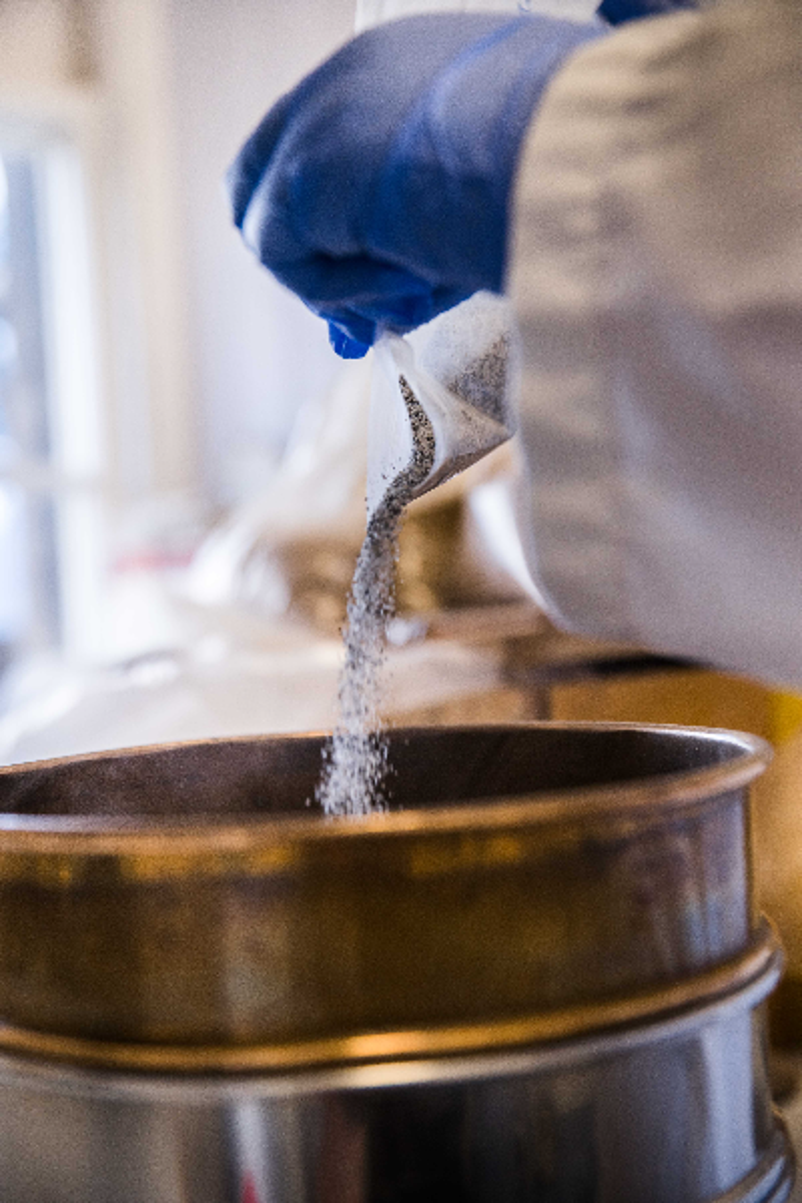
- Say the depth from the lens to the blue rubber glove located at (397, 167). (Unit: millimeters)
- approx. 540 millimetres
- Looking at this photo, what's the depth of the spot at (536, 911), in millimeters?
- approx. 461 millimetres
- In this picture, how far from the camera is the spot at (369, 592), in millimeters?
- approx. 623 millimetres
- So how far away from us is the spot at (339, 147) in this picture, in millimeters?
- approx. 551 millimetres
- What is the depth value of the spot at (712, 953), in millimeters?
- approx. 486 millimetres
